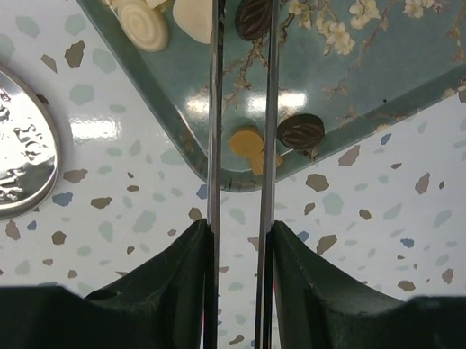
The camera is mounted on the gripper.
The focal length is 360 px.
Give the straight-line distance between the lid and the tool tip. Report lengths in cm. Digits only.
22.8

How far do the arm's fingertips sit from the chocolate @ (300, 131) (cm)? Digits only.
13.5

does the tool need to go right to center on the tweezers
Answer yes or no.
Yes

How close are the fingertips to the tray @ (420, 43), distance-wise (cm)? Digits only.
20.3

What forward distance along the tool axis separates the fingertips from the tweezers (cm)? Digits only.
1.4

